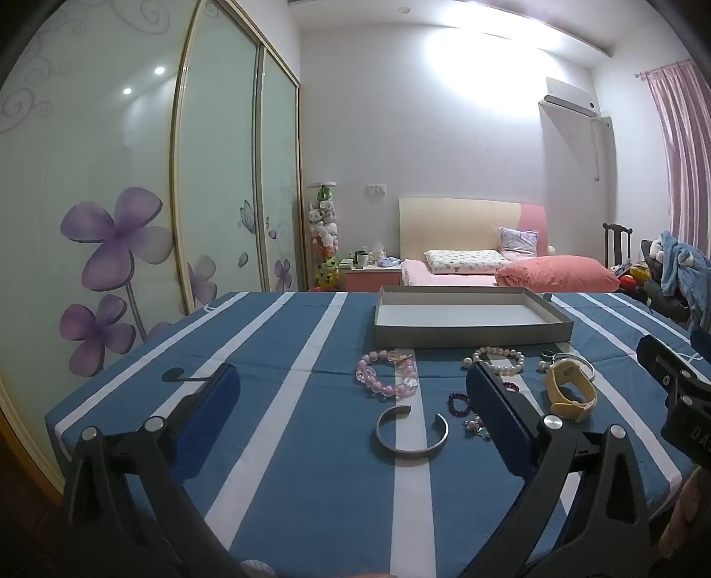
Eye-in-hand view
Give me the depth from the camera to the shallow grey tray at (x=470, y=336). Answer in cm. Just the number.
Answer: 35.1
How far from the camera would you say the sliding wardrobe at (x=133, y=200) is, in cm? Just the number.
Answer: 60.3
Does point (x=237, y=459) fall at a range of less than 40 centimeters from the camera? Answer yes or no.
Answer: yes
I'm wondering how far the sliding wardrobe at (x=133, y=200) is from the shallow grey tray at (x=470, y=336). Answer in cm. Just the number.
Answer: 94.4
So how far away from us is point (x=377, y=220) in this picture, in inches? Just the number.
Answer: 92.7
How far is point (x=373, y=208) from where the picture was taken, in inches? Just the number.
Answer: 91.7
